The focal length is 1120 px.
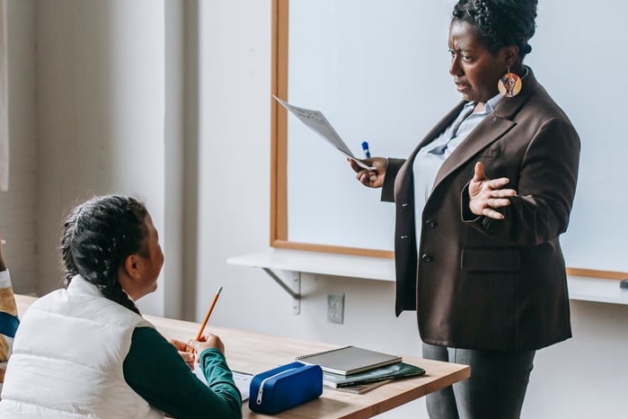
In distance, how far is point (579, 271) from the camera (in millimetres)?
3650

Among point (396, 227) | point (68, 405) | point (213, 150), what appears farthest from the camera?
point (213, 150)

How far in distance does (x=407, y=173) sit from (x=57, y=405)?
1964 millimetres

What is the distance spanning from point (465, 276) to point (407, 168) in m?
0.58

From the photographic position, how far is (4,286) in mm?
2707

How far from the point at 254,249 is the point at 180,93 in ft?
2.24

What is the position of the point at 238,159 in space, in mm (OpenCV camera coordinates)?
(-289, -191, 4267)

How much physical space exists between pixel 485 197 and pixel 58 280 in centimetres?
216

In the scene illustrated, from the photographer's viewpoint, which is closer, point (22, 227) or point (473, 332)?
point (473, 332)

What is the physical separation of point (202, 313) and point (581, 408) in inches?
59.7

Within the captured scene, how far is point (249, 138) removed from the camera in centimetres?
423

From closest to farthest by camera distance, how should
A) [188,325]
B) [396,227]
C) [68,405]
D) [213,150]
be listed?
1. [68,405]
2. [188,325]
3. [396,227]
4. [213,150]

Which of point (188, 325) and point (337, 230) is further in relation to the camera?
point (337, 230)

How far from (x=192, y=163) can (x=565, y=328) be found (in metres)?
1.73

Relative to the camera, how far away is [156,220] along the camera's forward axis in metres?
4.37

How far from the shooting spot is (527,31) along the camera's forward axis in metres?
3.44

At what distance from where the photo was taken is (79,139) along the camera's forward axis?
179 inches

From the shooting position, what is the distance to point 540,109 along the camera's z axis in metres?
3.27

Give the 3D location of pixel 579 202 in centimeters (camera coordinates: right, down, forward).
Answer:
(85, -2, 365)

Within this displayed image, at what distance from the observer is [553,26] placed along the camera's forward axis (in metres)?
3.61

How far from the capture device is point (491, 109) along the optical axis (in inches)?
135

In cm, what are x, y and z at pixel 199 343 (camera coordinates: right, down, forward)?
(-27, 31, 260)
